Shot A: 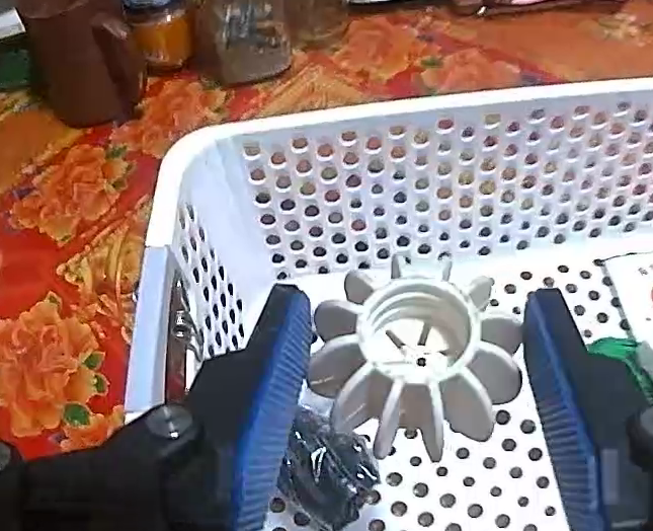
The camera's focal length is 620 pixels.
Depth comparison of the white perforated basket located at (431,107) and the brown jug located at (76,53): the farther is the brown jug.
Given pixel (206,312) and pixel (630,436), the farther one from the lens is pixel (206,312).
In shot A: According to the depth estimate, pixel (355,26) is 53 cm from the camera.
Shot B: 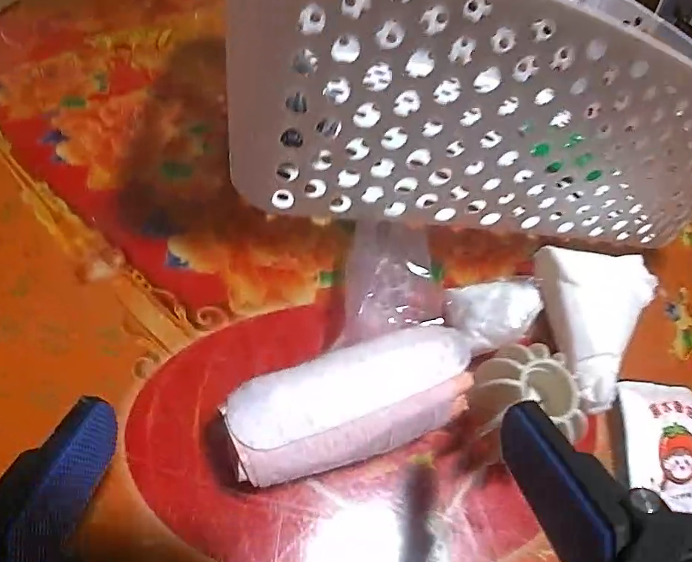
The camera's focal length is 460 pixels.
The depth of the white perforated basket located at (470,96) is 14 cm.
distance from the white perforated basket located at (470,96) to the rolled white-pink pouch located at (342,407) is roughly 10 cm
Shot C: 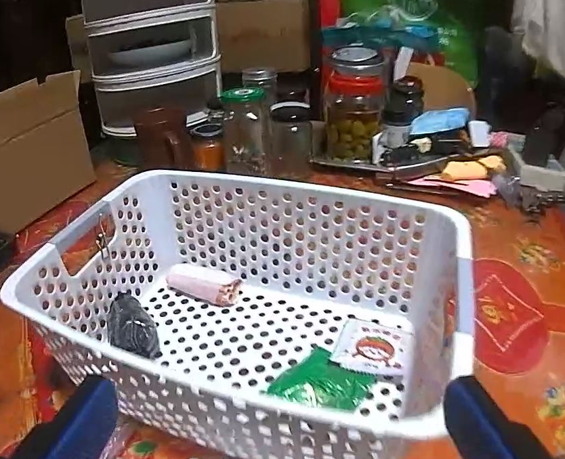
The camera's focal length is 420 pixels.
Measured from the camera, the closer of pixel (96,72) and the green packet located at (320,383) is the green packet located at (320,383).
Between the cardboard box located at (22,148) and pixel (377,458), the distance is 60 cm.
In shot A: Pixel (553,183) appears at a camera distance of 32 cm.
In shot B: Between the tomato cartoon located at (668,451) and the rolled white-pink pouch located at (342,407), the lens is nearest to the rolled white-pink pouch.
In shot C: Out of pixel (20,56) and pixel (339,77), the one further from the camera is pixel (20,56).
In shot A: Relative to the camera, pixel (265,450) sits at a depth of 9 cm.
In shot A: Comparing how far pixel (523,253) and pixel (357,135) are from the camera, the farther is pixel (523,253).
